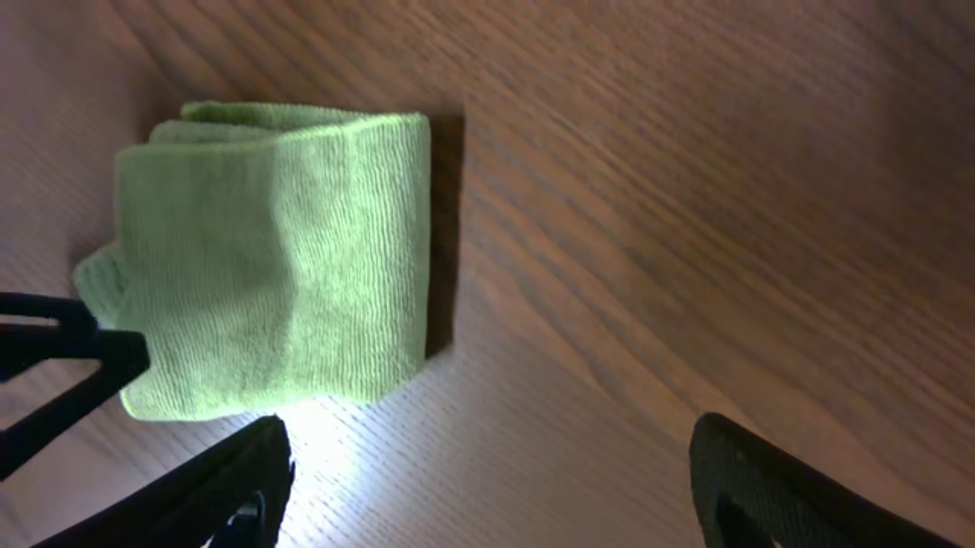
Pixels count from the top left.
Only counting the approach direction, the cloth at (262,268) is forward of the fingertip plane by 13.1 cm.
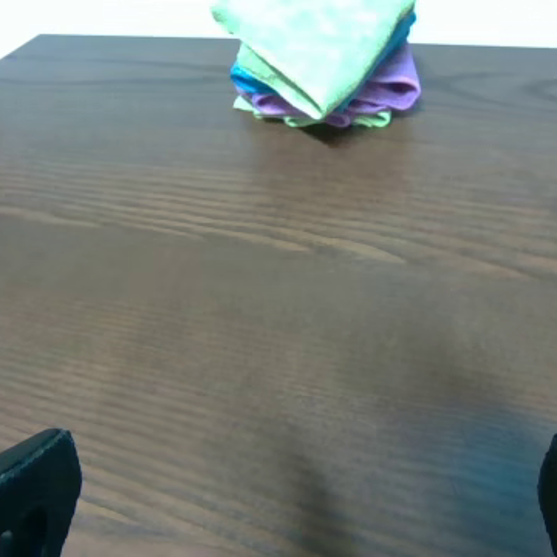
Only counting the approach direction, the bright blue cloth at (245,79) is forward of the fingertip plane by 38.3 cm.
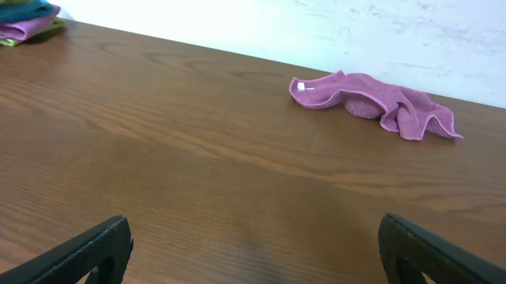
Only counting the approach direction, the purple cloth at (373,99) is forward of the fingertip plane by 32.1 cm.
